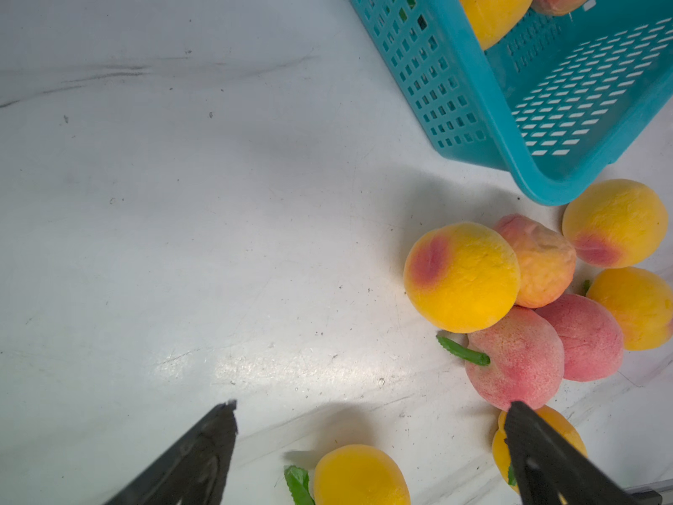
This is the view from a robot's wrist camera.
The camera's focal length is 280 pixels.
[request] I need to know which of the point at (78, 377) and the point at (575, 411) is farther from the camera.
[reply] the point at (575, 411)
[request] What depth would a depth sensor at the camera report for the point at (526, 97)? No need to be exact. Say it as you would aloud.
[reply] twenty-three centimetres
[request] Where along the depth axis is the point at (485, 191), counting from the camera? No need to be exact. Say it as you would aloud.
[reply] twenty-five centimetres
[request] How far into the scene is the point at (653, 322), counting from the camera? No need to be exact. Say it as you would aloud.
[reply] twenty-four centimetres
